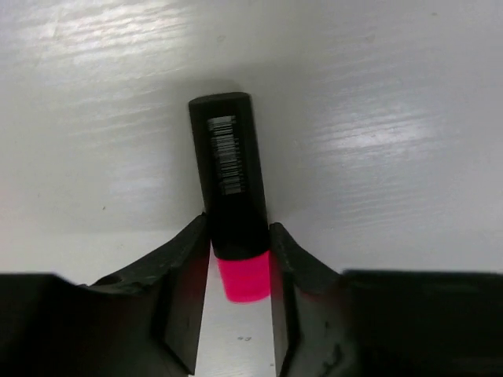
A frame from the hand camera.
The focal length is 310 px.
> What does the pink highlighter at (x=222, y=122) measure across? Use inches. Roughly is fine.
1 inch
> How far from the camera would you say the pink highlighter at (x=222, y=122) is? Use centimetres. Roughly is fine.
12 centimetres
